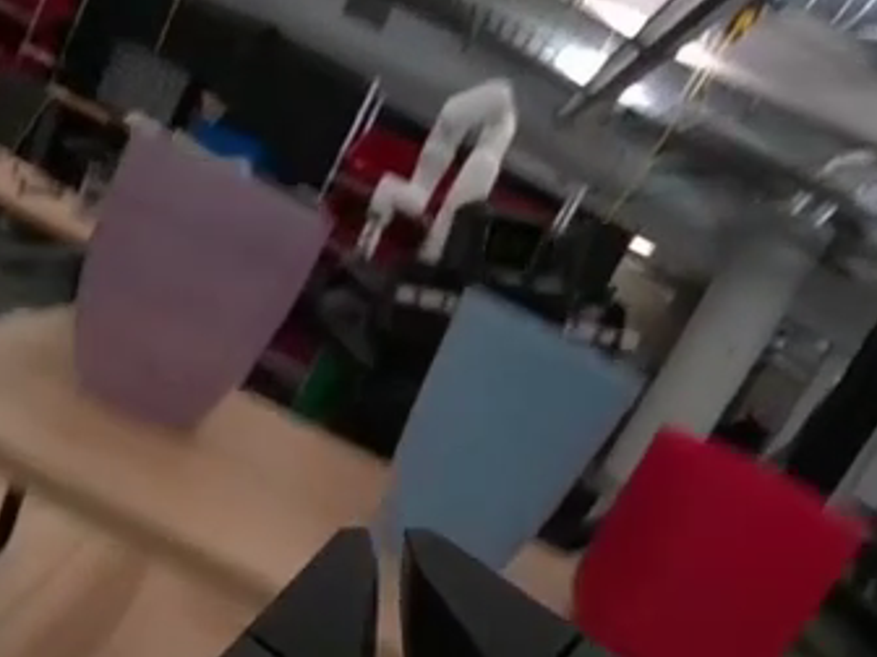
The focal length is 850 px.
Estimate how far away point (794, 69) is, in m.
3.914
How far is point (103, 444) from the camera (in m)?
0.302
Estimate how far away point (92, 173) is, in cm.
231.6
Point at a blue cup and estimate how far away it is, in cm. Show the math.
Pixel: (523, 397)
Edges: (414, 410), (568, 487)
Size in pixels = √((568 - 414)² + (487 - 410)²) = 172 px
Real size ≈ 6.8 cm
Distance from the camera = focal length · real size / size in pixels = 850 · 6.8 / 172 = 33.6 cm
